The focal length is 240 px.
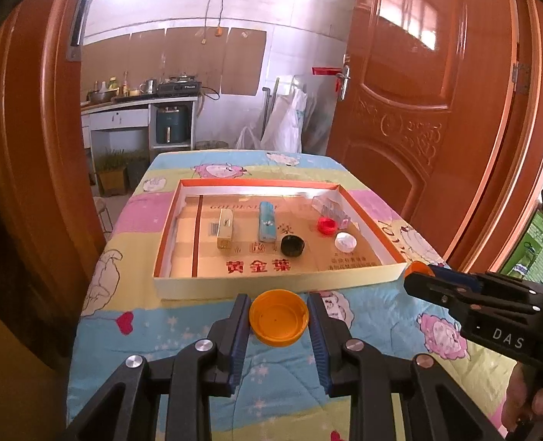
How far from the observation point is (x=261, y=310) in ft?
0.38

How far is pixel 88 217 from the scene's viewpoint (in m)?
0.23

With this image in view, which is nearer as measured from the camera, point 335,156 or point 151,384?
point 151,384

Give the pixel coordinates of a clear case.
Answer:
[330,207]

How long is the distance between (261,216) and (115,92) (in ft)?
6.00

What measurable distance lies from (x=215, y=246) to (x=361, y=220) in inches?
9.31

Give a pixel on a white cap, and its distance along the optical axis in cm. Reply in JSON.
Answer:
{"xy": [346, 242], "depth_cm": 31.7}

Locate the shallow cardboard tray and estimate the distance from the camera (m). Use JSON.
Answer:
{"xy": [206, 288], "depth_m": 0.215}

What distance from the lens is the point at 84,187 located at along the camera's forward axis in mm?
217

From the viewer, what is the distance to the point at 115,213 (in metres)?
1.42

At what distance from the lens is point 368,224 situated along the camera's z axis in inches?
13.88

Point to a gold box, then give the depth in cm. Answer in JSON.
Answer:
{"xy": [225, 228], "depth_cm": 29.4}

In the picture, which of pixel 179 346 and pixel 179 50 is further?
pixel 179 50

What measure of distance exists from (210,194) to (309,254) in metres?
0.21

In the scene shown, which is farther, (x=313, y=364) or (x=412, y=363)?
(x=313, y=364)

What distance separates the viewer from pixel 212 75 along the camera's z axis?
68.67 inches

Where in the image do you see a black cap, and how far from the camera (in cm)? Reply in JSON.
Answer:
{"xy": [292, 246], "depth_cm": 29.6}

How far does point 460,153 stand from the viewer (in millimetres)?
484

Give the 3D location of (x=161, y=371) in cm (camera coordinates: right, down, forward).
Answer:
(-3.9, 5.2, 6.3)

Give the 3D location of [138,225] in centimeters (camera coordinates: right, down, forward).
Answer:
(-19.6, 0.5, 30.9)

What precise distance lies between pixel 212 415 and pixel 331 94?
1859 millimetres

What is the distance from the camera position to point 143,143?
1695mm

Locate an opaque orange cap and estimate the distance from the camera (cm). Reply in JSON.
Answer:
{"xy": [279, 320], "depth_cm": 11.2}
